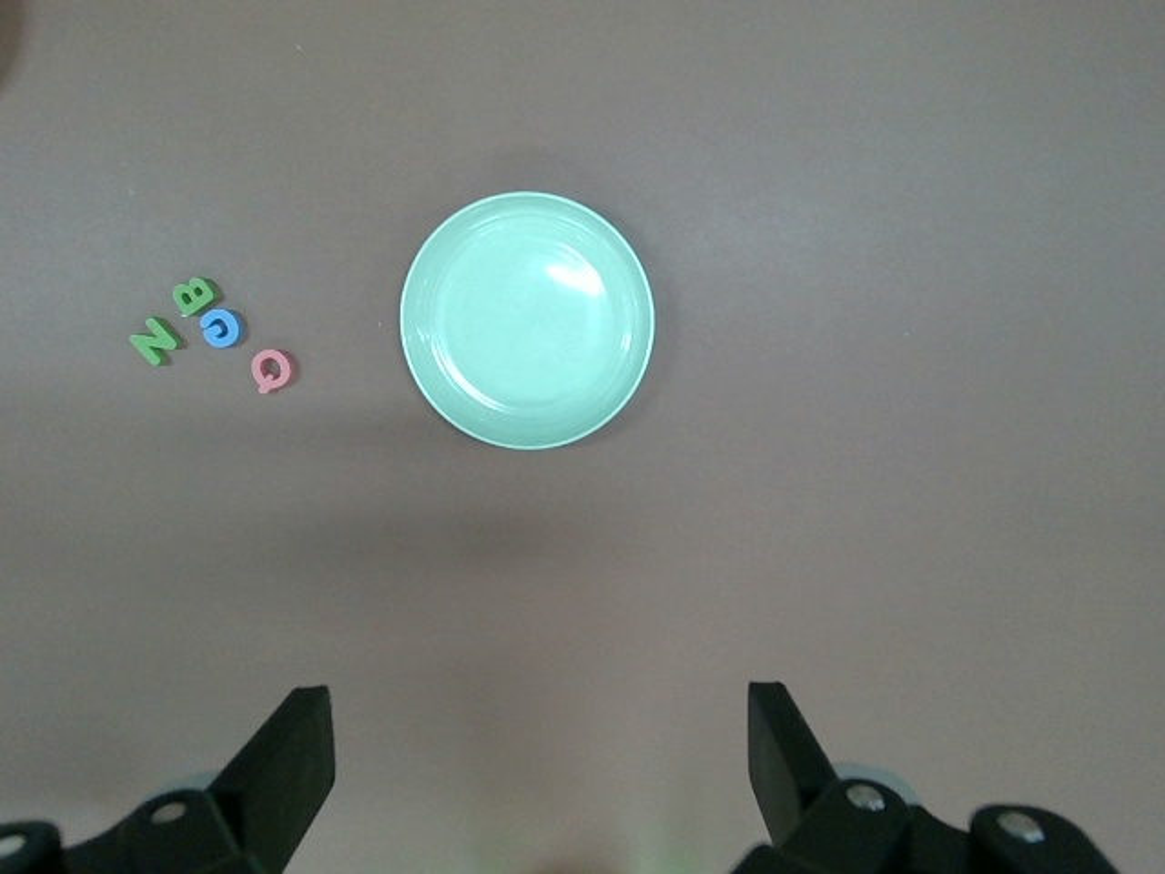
> How wide is the mint green plate, so I know how far to open the claw?
0.197 m
> Please tell me the depth of the green letter near (159, 341) as seen from the camera.
0.580 m
> Estimate how far the mint green plate near (528, 314) lies from the green letter near (159, 341) in the physical scene.
0.309 m
